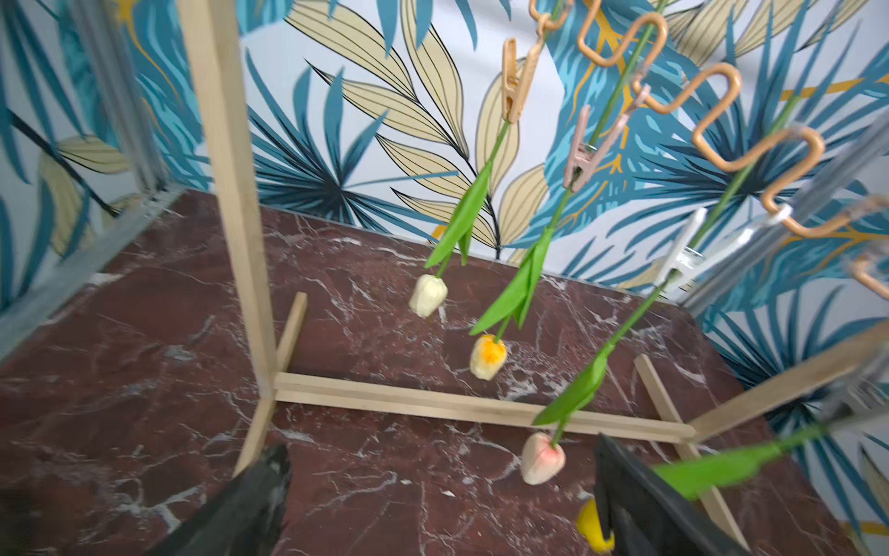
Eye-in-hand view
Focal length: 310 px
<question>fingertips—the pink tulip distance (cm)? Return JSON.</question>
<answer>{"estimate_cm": 29.7}</answer>
